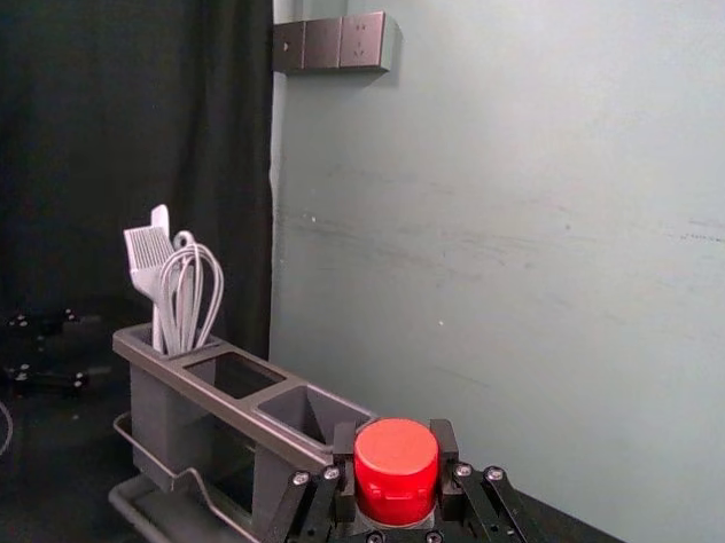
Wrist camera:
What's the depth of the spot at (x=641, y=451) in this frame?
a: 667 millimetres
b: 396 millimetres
a: 667 millimetres
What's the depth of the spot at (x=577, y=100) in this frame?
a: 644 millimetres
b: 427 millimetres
a: 644 millimetres
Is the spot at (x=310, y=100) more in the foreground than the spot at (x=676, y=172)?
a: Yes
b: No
b: No
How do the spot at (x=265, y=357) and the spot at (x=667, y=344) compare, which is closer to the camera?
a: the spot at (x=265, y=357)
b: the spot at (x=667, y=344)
b: the spot at (x=667, y=344)
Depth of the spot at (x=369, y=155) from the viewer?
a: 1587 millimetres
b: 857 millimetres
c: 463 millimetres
b: 857 millimetres
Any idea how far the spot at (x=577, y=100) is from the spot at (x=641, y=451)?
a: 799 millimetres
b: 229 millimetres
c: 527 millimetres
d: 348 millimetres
c: 527 millimetres
